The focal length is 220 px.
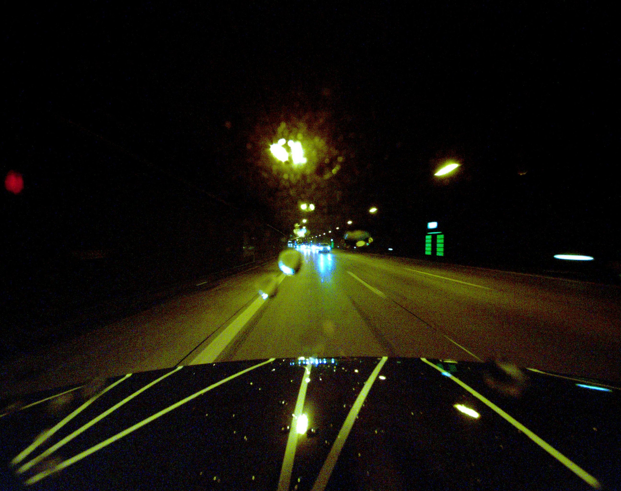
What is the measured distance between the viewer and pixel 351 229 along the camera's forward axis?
46.8 metres

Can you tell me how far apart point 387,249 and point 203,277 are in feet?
82.5

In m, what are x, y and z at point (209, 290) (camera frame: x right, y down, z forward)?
(-4.16, 1.72, 8.92)

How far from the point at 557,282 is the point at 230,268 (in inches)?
629

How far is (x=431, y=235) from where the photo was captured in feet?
63.9

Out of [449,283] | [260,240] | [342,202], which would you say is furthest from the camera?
[260,240]

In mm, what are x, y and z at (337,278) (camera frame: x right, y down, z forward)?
(1263, 1536, 10813)

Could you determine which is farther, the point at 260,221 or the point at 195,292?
the point at 260,221

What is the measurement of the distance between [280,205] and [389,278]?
1165 centimetres

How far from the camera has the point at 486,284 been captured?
8.46 m

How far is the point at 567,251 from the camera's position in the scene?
30.2ft

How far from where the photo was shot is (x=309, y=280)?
10712 mm

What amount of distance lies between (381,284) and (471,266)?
28.2 feet

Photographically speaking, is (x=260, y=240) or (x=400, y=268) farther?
(x=260, y=240)

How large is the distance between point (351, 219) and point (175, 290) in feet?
75.8

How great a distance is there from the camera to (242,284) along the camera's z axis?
32.7ft

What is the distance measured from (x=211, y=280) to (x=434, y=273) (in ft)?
38.2

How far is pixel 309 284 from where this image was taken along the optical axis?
30.3ft

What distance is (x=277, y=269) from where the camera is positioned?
16187 millimetres

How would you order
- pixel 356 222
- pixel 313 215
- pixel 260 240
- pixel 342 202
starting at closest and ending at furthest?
pixel 342 202, pixel 260 240, pixel 313 215, pixel 356 222

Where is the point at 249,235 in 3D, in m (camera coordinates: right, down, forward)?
(-5.34, -1.09, 18.57)

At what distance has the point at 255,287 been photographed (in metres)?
9.14

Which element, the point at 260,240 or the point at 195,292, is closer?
the point at 195,292
